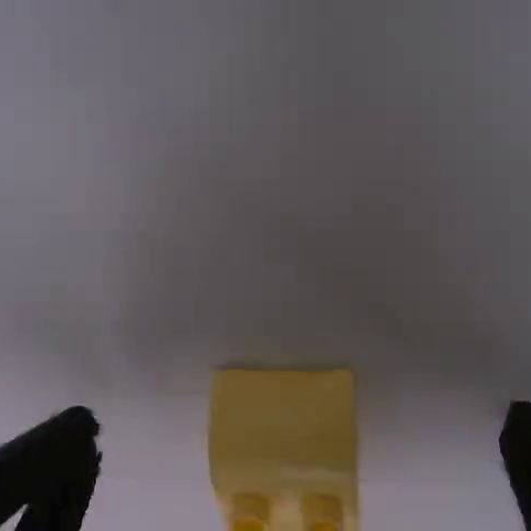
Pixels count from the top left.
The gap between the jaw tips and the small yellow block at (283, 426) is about 0.4 centimetres.
